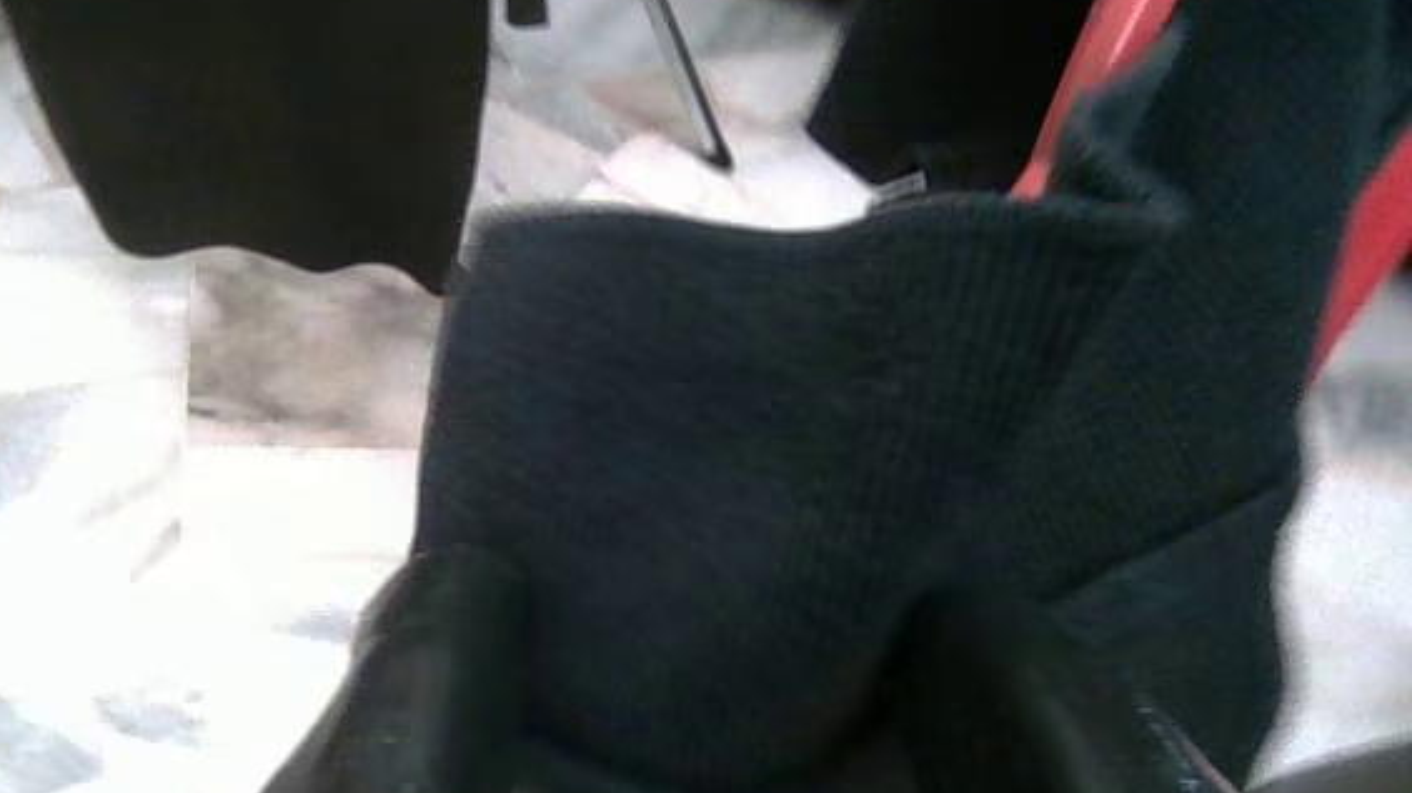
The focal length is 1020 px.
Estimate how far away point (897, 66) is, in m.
0.237
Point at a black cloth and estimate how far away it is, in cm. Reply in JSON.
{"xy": [729, 439], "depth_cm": 8.7}
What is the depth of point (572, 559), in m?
0.095
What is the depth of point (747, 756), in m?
0.095
